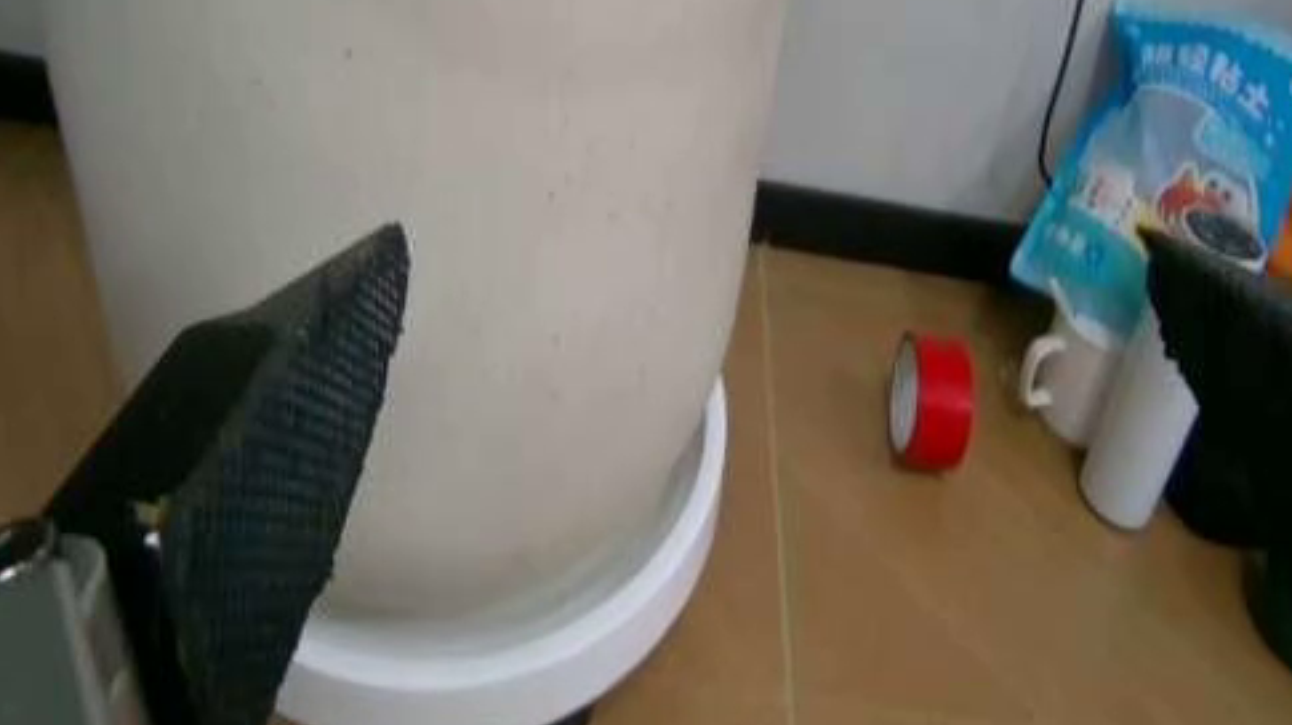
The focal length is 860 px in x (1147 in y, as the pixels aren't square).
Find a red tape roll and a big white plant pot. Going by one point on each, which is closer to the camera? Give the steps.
Red tape roll: pixel (925, 398), depth: about 75.4 cm
Big white plant pot: pixel (430, 75), depth: about 32.8 cm
Depths: 32.8 < 75.4
Closer to the camera: big white plant pot
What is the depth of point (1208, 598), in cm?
75.2
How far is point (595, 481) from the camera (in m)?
0.466
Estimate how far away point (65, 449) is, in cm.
68.4
